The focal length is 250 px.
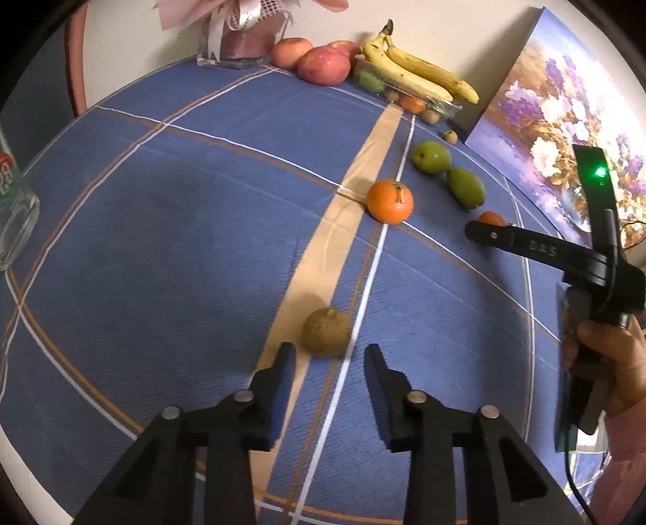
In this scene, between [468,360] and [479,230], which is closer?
[468,360]

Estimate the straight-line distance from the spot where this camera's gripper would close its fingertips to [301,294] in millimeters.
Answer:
34

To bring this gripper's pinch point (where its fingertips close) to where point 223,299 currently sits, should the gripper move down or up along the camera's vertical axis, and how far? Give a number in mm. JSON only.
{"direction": "up", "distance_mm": 26}

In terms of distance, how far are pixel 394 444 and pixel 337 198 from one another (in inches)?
6.58

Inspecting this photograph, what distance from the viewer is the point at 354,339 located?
0.14m

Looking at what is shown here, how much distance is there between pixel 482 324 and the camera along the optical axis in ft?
0.58

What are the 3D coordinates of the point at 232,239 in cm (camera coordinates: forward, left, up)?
(14.5, 5.9, 2.7)

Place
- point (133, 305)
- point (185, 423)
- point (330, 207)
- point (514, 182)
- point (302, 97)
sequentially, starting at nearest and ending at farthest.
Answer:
point (185, 423) → point (133, 305) → point (330, 207) → point (302, 97) → point (514, 182)

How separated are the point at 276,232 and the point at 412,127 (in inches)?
10.94

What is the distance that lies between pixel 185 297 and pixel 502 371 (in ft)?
0.79

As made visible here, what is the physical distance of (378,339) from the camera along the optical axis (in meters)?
0.15

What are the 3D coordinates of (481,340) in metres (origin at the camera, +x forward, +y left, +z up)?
(0.169, -0.125, -0.046)

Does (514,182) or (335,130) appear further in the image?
(514,182)

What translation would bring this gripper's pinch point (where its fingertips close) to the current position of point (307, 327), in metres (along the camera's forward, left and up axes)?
(-0.009, 0.009, 0.013)

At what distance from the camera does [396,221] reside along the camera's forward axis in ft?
0.58

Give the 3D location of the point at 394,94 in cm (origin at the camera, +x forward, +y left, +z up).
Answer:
(31.0, -11.1, 31.0)

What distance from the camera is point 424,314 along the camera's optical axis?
0.16m

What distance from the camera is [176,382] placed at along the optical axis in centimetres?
10.3

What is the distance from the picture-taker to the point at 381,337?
14.7 centimetres

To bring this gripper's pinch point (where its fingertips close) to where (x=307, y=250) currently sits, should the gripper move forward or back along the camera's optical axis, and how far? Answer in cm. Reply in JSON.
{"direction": "forward", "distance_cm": 2.6}

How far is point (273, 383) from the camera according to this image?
0.276ft

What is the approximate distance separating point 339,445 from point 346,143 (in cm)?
25.2

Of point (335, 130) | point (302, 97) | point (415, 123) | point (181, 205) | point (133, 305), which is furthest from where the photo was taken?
point (415, 123)

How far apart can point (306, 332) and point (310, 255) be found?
0.06 meters

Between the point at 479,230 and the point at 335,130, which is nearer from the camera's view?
the point at 479,230

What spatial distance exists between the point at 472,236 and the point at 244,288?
0.20 meters

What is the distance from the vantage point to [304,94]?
255mm
